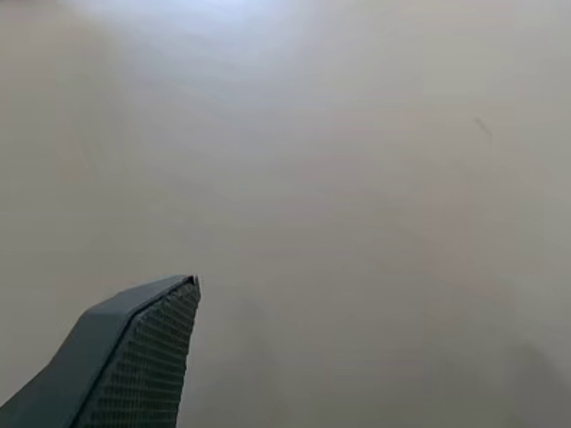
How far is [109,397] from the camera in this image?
6.6 centimetres

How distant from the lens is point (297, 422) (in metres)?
0.100

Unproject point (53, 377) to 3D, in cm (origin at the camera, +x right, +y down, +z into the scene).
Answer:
(-2.7, 1.9, 6.6)

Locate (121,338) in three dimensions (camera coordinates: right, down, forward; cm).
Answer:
(-2.1, 1.6, 7.2)

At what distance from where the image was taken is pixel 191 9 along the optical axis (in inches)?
9.77

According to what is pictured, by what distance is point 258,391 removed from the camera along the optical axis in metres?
0.104

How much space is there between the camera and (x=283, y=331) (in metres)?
0.116

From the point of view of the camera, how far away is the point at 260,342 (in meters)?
0.113

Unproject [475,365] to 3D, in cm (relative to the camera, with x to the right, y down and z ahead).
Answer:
(3.7, 3.0, 10.7)

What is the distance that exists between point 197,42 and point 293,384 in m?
0.158

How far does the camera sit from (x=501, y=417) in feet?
0.317

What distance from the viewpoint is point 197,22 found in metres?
0.238

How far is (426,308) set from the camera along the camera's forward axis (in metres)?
0.121
